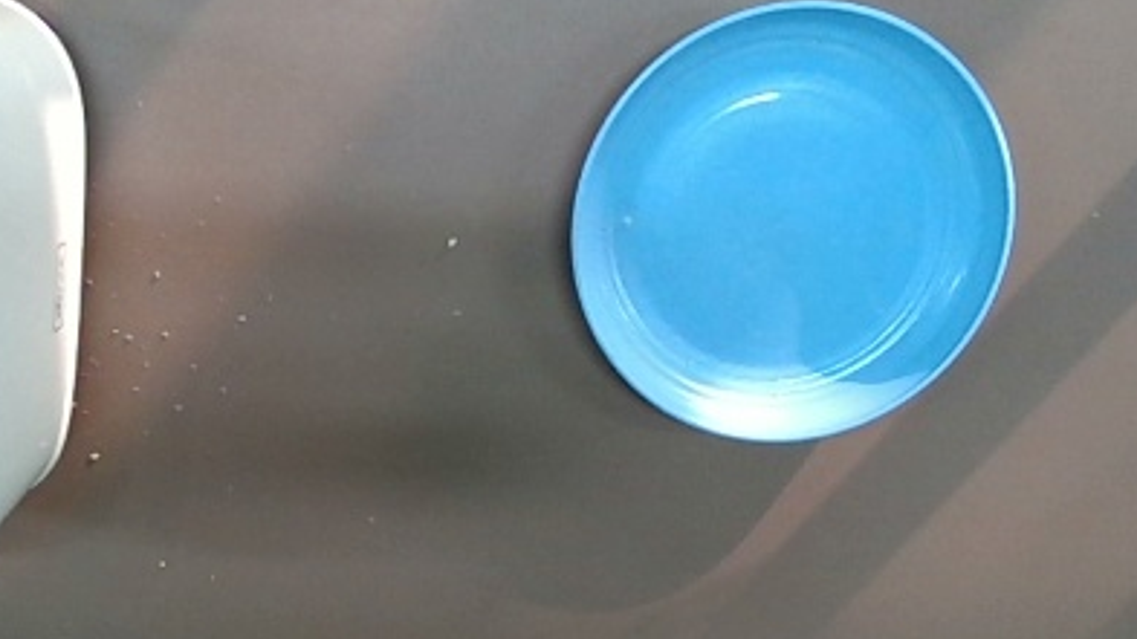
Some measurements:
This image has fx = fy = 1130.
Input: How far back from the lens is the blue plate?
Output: The blue plate sits about 52 cm away.
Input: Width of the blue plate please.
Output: It measures about 20 cm.
